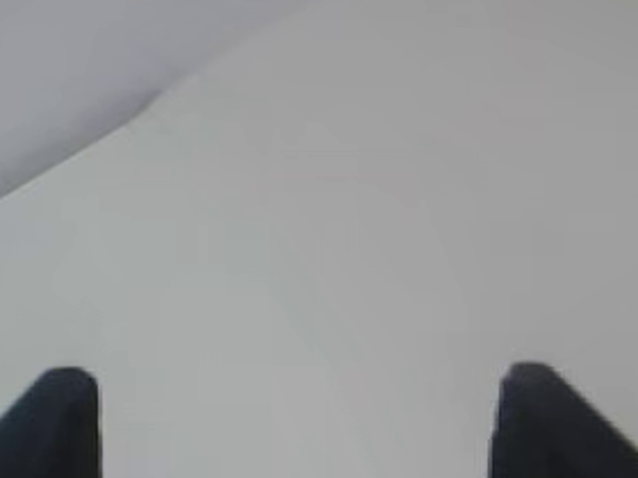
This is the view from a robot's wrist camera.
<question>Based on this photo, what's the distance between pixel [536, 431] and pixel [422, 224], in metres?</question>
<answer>0.554 metres</answer>
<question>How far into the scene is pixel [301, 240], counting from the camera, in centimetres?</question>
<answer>68.4 centimetres</answer>
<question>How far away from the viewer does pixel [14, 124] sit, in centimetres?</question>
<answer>87.4 centimetres</answer>
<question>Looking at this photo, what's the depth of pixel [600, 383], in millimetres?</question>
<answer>522 millimetres</answer>
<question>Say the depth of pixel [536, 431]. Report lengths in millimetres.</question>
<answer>104 millimetres</answer>
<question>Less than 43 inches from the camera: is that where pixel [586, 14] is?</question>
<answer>yes</answer>
